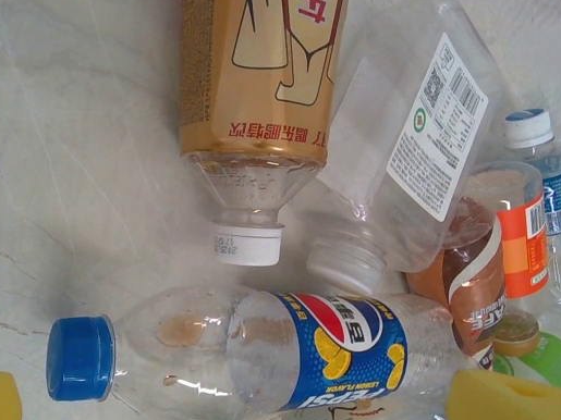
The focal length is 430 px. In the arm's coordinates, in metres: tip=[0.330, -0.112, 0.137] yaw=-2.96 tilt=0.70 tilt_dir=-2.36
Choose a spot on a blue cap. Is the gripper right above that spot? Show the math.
Blue cap: at (81, 342)
Going straight down, the gripper lands at: (79, 293)
Offset right in the image: about -0.011 m
Offset up in the image: about -0.009 m
Image right, in the arm's axes = (cos(yaw), sin(yaw)) = (cos(-2.96), sin(-2.96)) = (-0.984, -0.181)
Image up, in the arm's axes = (-sin(yaw), cos(yaw)) = (0.181, -0.984)
Move = offset right * image right + offset up * image up = -0.011 * (-0.984, -0.181) + (-0.009) * (0.181, -0.984) = (0.009, 0.011) m
Target = tip + move = (0.330, -0.112) + (0.009, 0.011) = (0.339, -0.101) m
Distance to move = sqrt(0.009^2 + 0.011^2) = 0.014 m
Lined up (within 0.02 m)? 0.014 < 0.02, so yes
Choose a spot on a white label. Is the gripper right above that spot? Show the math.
White label: at (437, 137)
Going straight down, the gripper lands at: (79, 293)
Offset right in the image: about 0.178 m
Offset up in the image: about 0.074 m
Image right, in the arm's axes = (cos(yaw), sin(yaw)) = (cos(-2.96), sin(-2.96)) = (-0.984, -0.181)
Image up, in the arm's axes = (-sin(yaw), cos(yaw)) = (0.181, -0.984)
Move = offset right * image right + offset up * image up = 0.178 * (-0.984, -0.181) + 0.074 * (0.181, -0.984) = (-0.162, -0.105) m
Target = tip + move = (0.330, -0.112) + (-0.162, -0.105) = (0.168, -0.217) m
Distance to move = sqrt((-0.162)^2 + (-0.105)^2) = 0.193 m
Lined up (within 0.02 m)? 0.193 >= 0.02, so no
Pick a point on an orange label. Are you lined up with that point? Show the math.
Orange label: at (524, 241)
Going straight down, the gripper lands at: (79, 293)
Offset right in the image: about 0.274 m
Offset up in the image: about 0.012 m
Image right, in the arm's axes = (cos(yaw), sin(yaw)) = (cos(-2.96), sin(-2.96)) = (-0.984, -0.181)
Image up, in the arm's axes = (-sin(yaw), cos(yaw)) = (0.181, -0.984)
Move = offset right * image right + offset up * image up = 0.274 * (-0.984, -0.181) + 0.012 * (0.181, -0.984) = (-0.267, -0.061) m
Target = tip + move = (0.330, -0.112) + (-0.267, -0.061) = (0.063, -0.173) m
Distance to move = sqrt((-0.267)^2 + (-0.061)^2) = 0.274 m
Lined up (within 0.02 m)? 0.274 >= 0.02, so no
